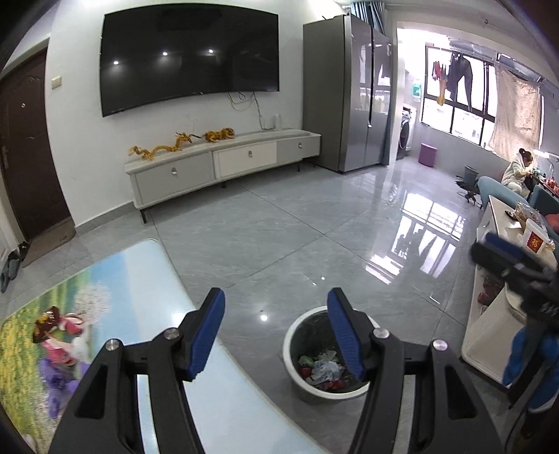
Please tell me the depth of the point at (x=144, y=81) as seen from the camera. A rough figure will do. The point at (x=144, y=81) sits about 1.0m away.
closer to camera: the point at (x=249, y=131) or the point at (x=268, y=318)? The point at (x=268, y=318), by the look of it.
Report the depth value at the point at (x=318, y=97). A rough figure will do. About 1.9m from the camera.
